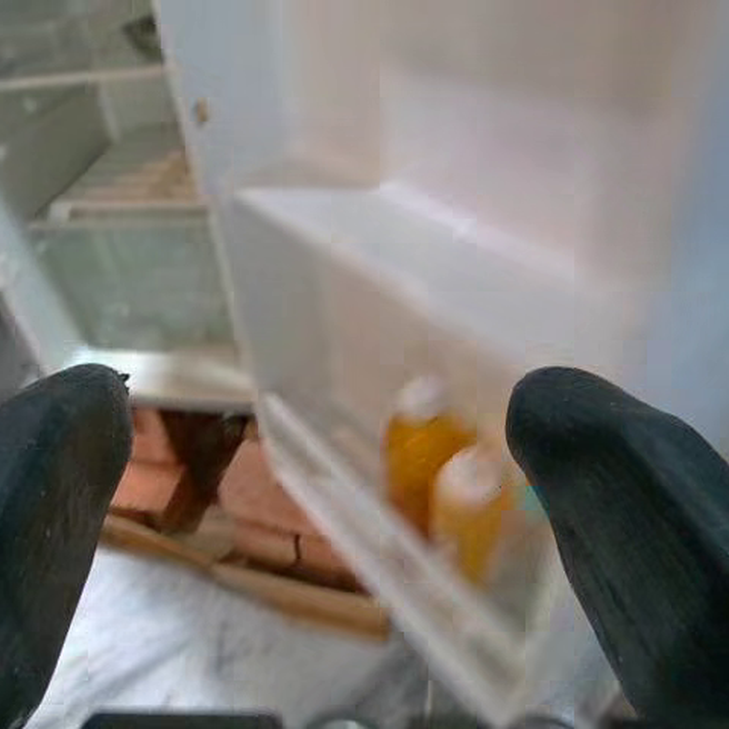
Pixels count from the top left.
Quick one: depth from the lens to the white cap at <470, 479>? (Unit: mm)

434 mm.

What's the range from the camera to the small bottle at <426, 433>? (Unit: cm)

46.9 cm.

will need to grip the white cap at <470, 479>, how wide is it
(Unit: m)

0.043 m.

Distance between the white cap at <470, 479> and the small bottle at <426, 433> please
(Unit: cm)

5.1 cm.

